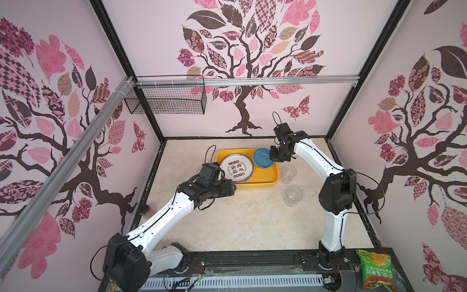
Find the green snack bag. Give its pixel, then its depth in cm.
(377, 268), 70.4 cm
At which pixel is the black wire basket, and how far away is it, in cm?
(182, 99), 81.1 cm
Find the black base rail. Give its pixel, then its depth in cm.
(262, 263), 77.0 cm
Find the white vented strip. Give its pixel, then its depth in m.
(150, 283), 0.720 m
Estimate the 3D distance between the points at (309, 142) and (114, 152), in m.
0.85
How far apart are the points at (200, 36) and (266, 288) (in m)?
1.11
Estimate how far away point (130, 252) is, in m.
0.39
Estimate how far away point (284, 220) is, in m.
0.86
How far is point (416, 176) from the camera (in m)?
0.67
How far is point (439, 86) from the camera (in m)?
0.59
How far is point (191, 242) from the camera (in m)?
0.82
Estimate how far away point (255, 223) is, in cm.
86.9
